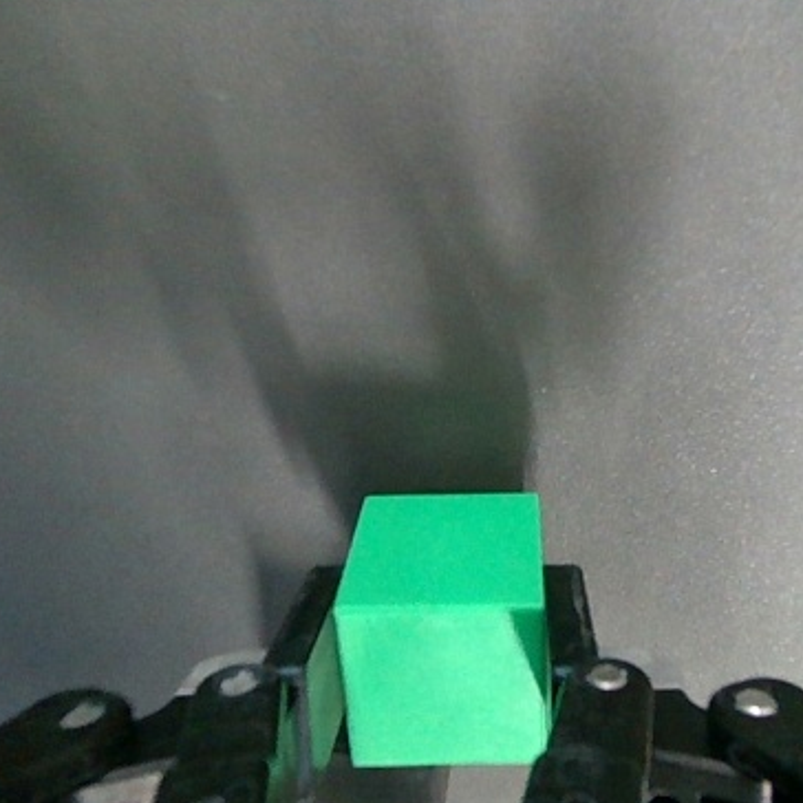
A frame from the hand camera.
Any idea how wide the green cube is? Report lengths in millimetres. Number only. 34
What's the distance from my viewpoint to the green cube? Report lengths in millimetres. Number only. 139
